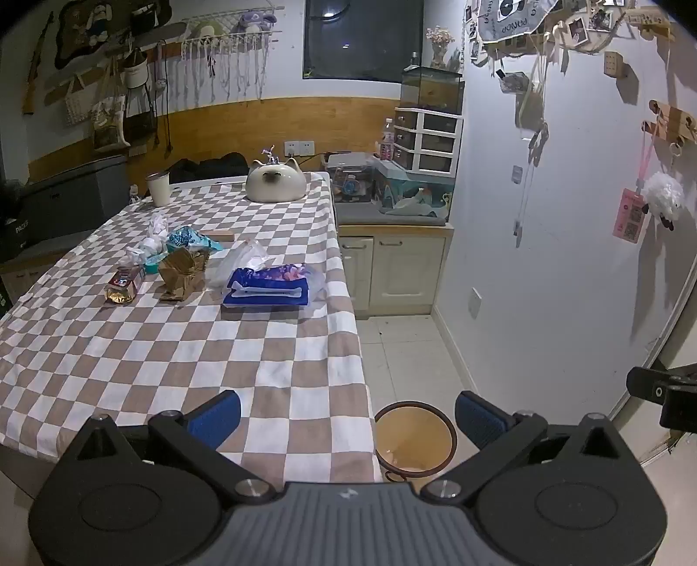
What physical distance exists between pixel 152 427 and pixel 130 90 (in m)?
2.189

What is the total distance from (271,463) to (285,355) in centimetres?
13.8

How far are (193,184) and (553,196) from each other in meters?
1.237

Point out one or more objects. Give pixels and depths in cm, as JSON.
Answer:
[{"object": "blue plastic package", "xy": [270, 288], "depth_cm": 41.6}, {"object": "teal packet", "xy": [192, 240], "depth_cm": 54.7}, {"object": "small foil wrapper", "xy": [124, 285], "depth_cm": 43.9}, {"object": "cat-shaped ceramic pot", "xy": [275, 183], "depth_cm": 82.2}, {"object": "brown paper carton", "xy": [181, 270], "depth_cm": 49.0}, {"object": "checkered table", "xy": [174, 348], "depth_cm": 36.5}]

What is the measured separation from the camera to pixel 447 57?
1058 millimetres

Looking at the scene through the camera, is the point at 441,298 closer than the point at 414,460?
No

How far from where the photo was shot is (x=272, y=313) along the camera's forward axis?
0.433m

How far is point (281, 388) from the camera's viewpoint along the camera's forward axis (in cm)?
32.5

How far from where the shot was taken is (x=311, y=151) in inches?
66.06

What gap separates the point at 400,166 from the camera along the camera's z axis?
1368mm

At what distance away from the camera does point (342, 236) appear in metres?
1.381

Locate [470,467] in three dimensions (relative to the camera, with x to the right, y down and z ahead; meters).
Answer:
(0.028, 0.035, 0.066)

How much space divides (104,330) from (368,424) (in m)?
0.401

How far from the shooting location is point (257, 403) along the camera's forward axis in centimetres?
30.7

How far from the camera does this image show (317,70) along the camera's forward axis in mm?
1429

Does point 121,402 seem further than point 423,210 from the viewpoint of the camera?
No

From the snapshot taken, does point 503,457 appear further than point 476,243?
No

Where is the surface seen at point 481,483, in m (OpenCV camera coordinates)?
(0.029, 0.036, 0.060)
